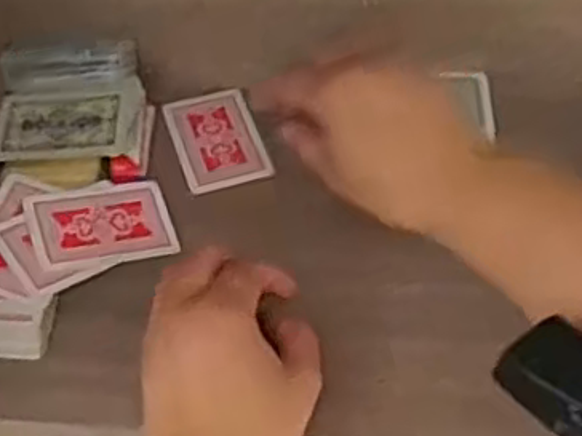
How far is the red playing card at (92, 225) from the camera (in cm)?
54.9
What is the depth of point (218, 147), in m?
0.606
